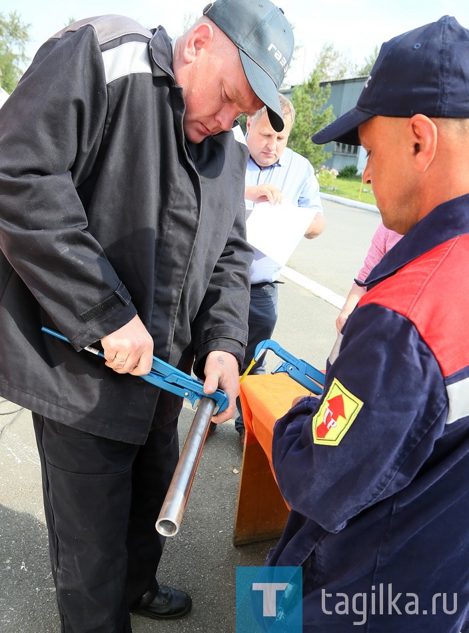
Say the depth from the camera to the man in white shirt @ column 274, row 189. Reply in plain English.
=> The man in white shirt @ column 274, row 189 has a depth from the camera of 345cm.
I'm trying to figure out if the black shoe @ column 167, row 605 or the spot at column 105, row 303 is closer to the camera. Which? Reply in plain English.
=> Comparing how far the black shoe @ column 167, row 605 and the spot at column 105, row 303 are from the camera, the nearer is the spot at column 105, row 303.
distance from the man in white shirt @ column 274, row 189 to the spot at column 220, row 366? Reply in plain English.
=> Between the man in white shirt @ column 274, row 189 and the spot at column 220, row 366, the distance is 145cm.
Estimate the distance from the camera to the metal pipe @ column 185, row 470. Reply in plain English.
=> The metal pipe @ column 185, row 470 lies at roughly 177cm from the camera.
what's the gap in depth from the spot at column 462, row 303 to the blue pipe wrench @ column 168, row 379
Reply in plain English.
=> The front-to-back separation from the spot at column 462, row 303 back to the blue pipe wrench @ column 168, row 379 is 58cm.
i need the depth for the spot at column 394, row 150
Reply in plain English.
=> The spot at column 394, row 150 is at a depth of 161cm.
